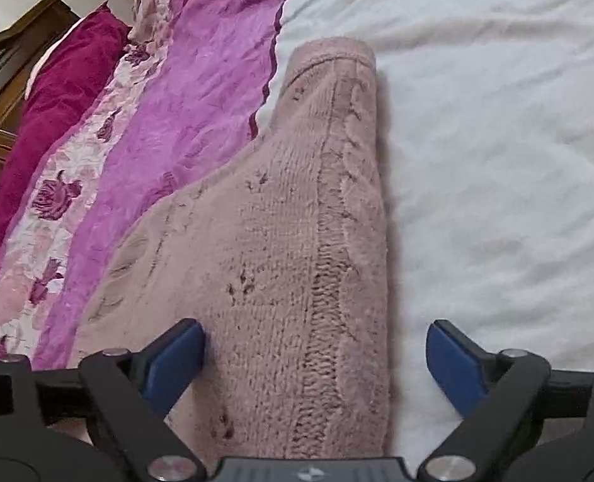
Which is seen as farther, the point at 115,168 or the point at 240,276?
the point at 115,168

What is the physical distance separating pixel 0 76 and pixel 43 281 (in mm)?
1222

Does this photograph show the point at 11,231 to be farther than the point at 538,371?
Yes

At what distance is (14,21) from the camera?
61.38 inches

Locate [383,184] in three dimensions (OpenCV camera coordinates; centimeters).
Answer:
(4.1, -2.7, 22.0)

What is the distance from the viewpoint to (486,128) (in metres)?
0.194

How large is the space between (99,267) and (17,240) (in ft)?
1.361

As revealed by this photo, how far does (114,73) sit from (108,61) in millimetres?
57

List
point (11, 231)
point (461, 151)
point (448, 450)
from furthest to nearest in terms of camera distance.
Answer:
point (11, 231)
point (461, 151)
point (448, 450)

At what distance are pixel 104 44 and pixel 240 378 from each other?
131.6 cm

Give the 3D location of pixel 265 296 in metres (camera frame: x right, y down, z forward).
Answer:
(-0.010, 0.018, 0.151)

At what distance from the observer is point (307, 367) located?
5.10 inches

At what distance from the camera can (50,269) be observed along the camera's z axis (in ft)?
2.175

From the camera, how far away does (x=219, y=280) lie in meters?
0.171

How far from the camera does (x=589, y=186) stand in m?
0.143

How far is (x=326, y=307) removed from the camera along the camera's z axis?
140 millimetres

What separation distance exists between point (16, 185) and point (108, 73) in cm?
45.3

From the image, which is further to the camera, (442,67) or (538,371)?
(442,67)

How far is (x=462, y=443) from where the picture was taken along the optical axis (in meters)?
0.064

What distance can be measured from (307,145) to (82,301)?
0.403 meters

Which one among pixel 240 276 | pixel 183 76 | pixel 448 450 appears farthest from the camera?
pixel 183 76

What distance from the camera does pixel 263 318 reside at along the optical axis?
0.479 ft

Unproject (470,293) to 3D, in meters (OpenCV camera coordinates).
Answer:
(0.062, 0.019, 0.159)
